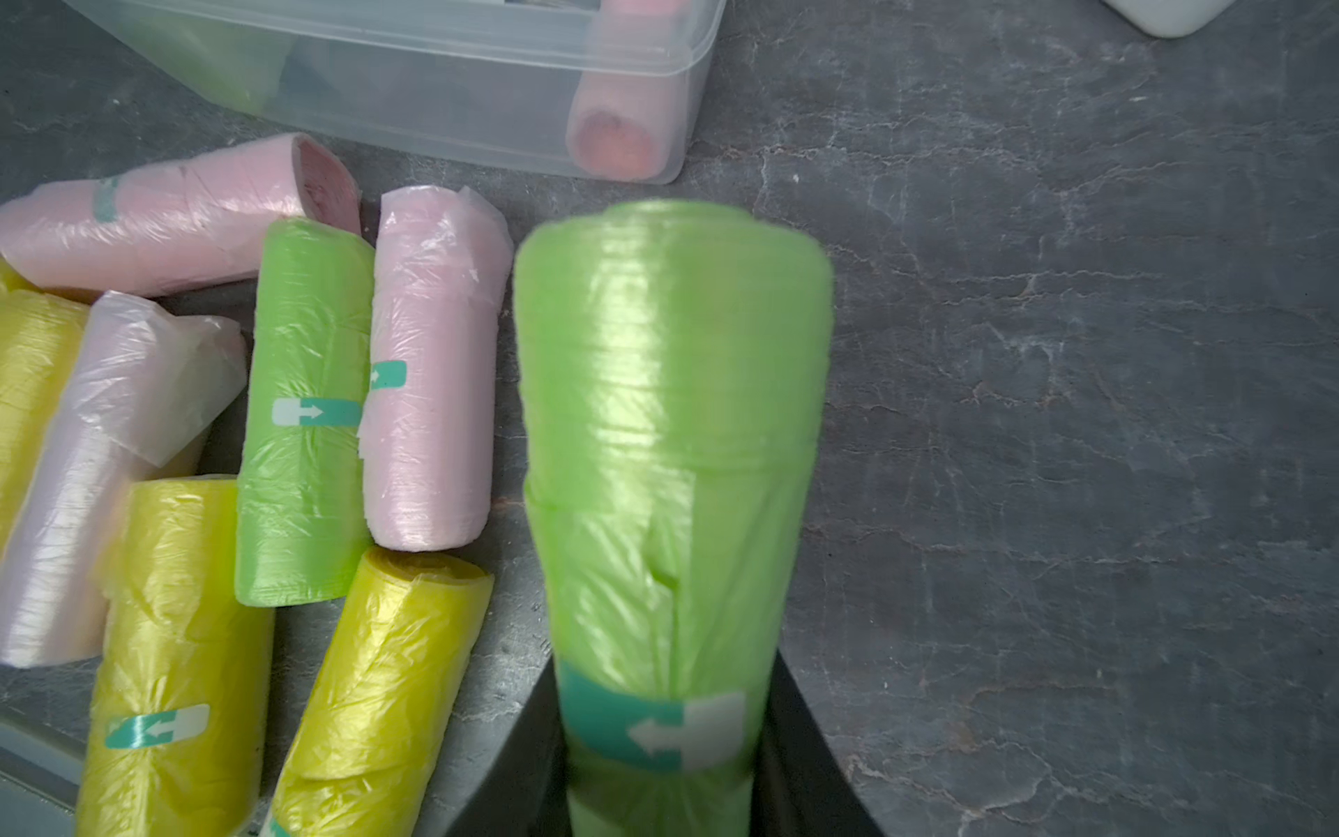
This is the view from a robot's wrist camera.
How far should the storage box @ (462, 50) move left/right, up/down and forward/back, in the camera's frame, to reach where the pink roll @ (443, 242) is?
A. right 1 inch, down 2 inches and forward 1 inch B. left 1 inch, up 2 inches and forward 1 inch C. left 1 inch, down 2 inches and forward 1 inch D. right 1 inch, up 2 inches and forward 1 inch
C.
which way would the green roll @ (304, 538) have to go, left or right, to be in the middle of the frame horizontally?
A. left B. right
B.
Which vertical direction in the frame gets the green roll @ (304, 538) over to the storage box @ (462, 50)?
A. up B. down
A.
